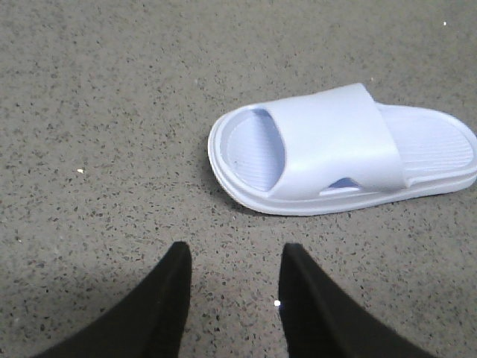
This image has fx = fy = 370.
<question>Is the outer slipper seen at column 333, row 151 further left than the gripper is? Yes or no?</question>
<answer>no</answer>
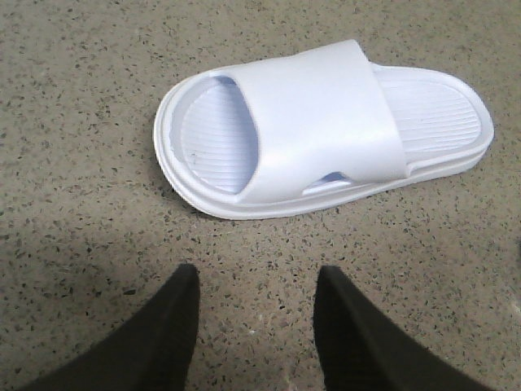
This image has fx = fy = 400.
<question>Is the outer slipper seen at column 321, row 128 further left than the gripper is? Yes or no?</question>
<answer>no</answer>
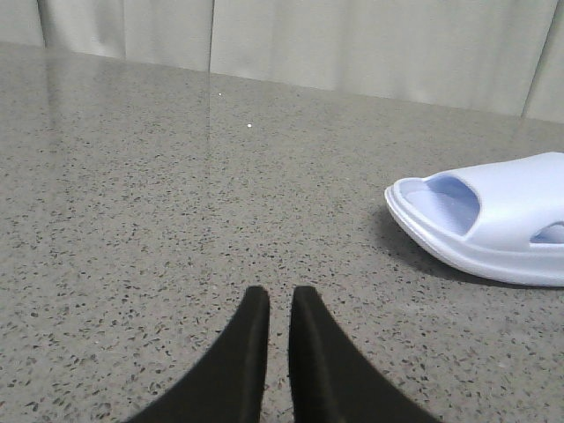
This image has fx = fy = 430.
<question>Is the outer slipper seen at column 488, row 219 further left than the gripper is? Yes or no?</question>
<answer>no</answer>
